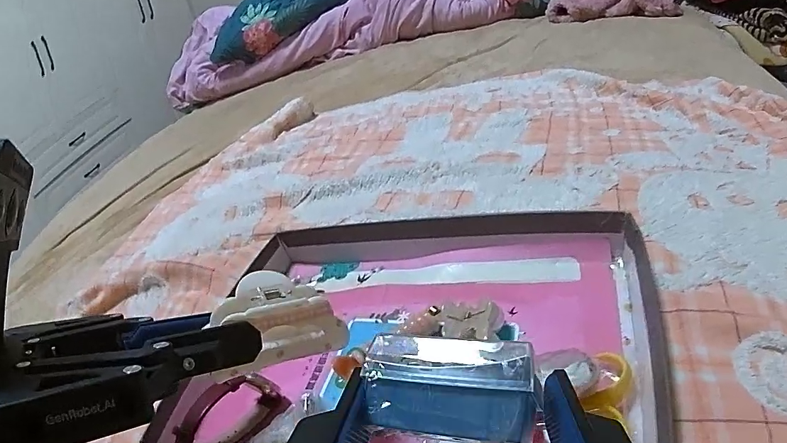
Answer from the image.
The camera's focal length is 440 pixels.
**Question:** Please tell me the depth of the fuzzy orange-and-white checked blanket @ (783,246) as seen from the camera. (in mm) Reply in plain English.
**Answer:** The z-distance from the camera to the fuzzy orange-and-white checked blanket @ (783,246) is 282mm.

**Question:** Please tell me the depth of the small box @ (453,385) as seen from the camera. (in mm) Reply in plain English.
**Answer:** The z-distance from the camera to the small box @ (453,385) is 100mm.

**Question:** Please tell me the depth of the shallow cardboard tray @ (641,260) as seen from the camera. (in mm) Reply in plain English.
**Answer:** The z-distance from the camera to the shallow cardboard tray @ (641,260) is 265mm.

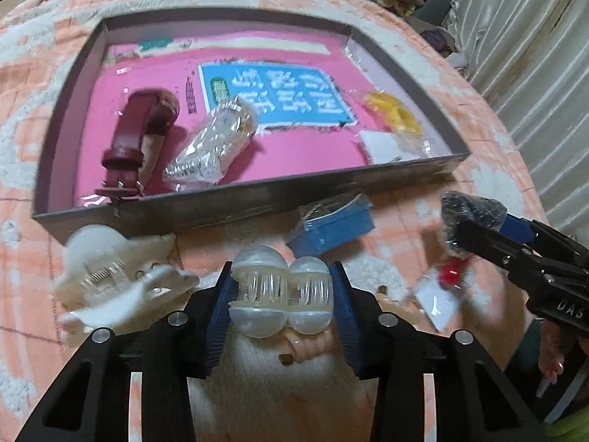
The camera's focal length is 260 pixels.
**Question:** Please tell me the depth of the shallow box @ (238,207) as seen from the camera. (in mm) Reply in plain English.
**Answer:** The z-distance from the camera to the shallow box @ (238,207) is 122mm.

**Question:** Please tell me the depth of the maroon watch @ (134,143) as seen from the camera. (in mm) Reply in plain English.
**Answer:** The z-distance from the camera to the maroon watch @ (134,143) is 91mm.

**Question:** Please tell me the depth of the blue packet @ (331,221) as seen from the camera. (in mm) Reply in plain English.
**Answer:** The z-distance from the camera to the blue packet @ (331,221) is 128mm.

